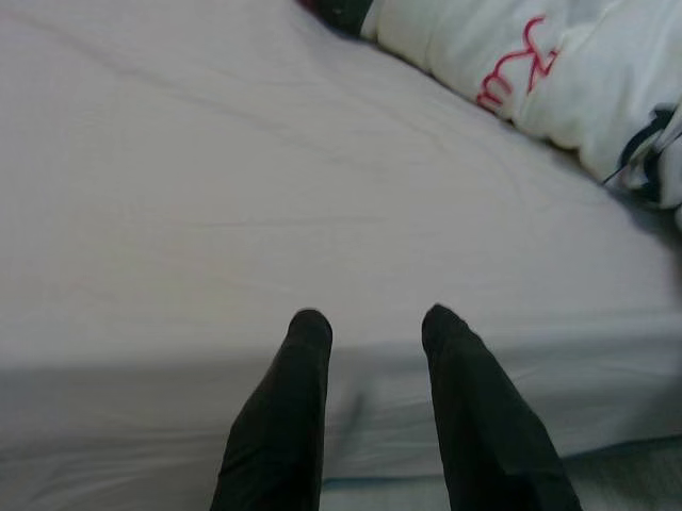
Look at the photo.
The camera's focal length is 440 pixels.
When the spot at x=490, y=105 and the spot at x=481, y=308 are compared by distance to the camera, the closer is the spot at x=481, y=308.
The distance from the camera to the spot at x=585, y=314 is two hundred forty-six millimetres.
The spot at x=366, y=332 lies at roughly two hundred eight millimetres from the camera.
The distance from the camera to the spot at x=258, y=172 is two hundred forty-six millimetres.
Looking at the spot at x=153, y=244 and the spot at x=477, y=219, the camera sits closer to the spot at x=153, y=244.
